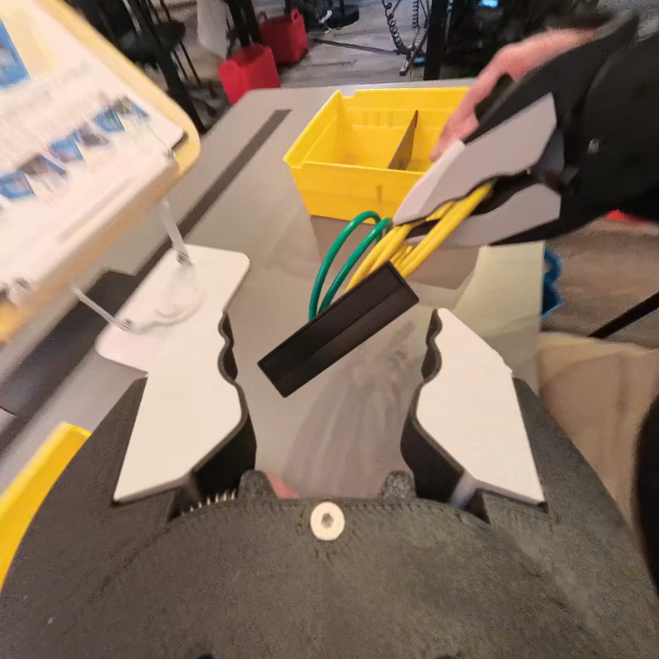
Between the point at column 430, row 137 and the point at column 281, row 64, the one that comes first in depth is the point at column 430, row 137.
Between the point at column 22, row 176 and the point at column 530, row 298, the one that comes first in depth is the point at column 22, row 176.
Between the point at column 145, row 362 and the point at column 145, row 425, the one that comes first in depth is the point at column 145, row 425.
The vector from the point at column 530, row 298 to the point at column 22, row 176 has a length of 55cm.
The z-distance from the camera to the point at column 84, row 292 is 48cm.
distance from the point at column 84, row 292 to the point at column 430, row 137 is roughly 66cm
